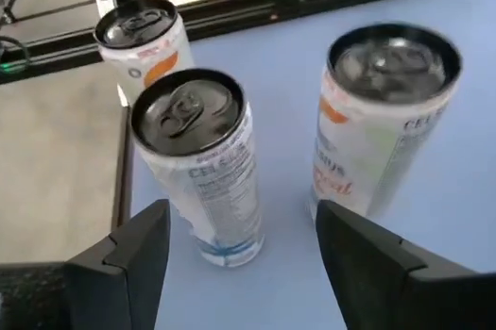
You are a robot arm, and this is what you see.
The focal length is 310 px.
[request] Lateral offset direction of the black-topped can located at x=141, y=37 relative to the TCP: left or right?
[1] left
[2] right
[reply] 1
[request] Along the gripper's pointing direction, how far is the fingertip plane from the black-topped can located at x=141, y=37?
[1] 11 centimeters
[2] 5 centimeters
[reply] 1
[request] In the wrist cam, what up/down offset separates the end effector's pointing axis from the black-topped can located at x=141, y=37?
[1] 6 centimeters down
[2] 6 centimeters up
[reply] 2
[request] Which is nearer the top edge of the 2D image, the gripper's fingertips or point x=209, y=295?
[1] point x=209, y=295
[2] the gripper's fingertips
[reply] 2
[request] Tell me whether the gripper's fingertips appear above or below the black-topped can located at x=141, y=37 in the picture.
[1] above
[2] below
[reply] 2
